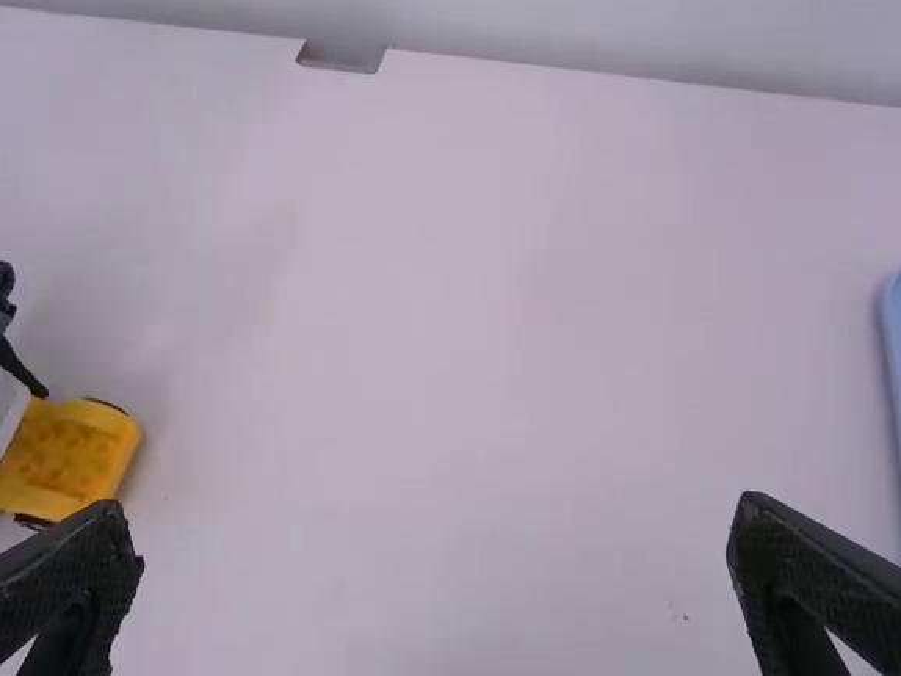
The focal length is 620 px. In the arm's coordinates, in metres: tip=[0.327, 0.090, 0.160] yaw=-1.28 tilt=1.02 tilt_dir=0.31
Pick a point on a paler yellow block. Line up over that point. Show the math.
Paler yellow block: pixel (68, 457)
Where the gripper would land: (454, 638)
Error right in the picture ≈ -0.180 m
Error up in the picture ≈ 0.076 m
Picture right, in the arm's axes = (cos(yaw), sin(yaw)) = (cos(-1.28), sin(-1.28)) = (0.287, -0.958)
Picture up, in the arm's axes = (-sin(yaw), cos(yaw)) = (0.958, 0.287)
Move = error right · picture right + error up · picture up = -0.180 · (0.287, -0.958) + 0.076 · (0.958, 0.287) = (0.021, 0.194) m
Target = tip + move = (0.327, 0.090) + (0.021, 0.194) = (0.348, 0.284) m
Distance to move = √(0.021² + 0.194²) = 0.195 m
Lined up to begin with (within 0.02 m)? 0.195 ≥ 0.02, so no
